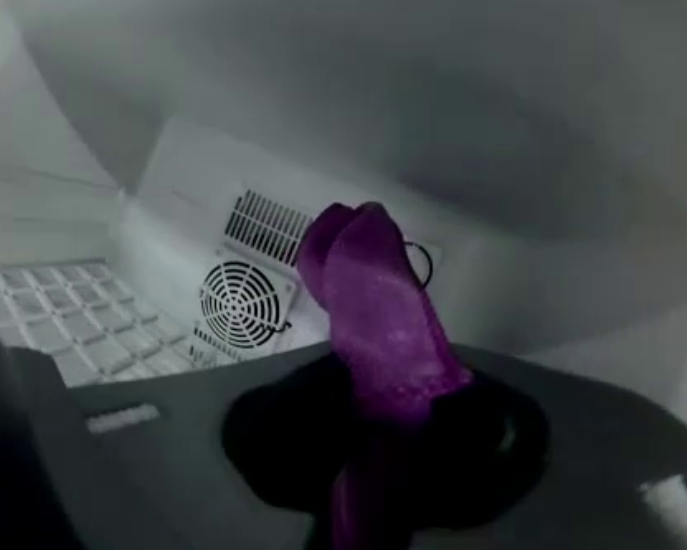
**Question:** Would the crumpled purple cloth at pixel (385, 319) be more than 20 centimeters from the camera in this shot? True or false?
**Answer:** False.

